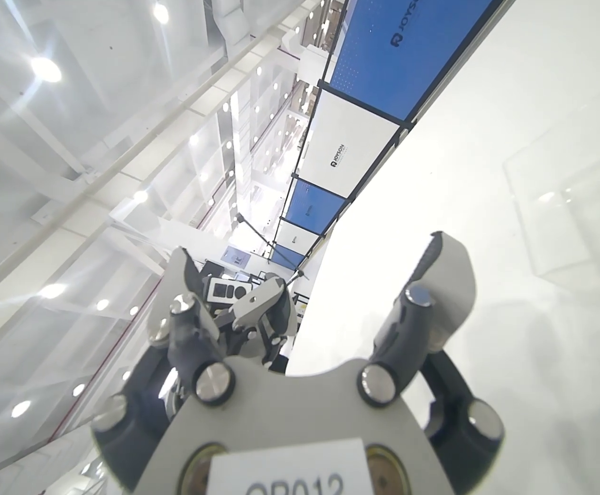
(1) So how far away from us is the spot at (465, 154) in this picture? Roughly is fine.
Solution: The spot at (465, 154) has a depth from the camera of 258 mm.
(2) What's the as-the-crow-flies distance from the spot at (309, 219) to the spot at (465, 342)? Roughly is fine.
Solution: The spot at (465, 342) lies at a distance from the spot at (309, 219) of about 3692 mm.
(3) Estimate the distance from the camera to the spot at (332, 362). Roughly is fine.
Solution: Seen from the camera, the spot at (332, 362) lies at a depth of 384 mm.
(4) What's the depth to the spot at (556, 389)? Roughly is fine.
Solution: Along the camera's viewing axis, the spot at (556, 389) is 110 mm out.
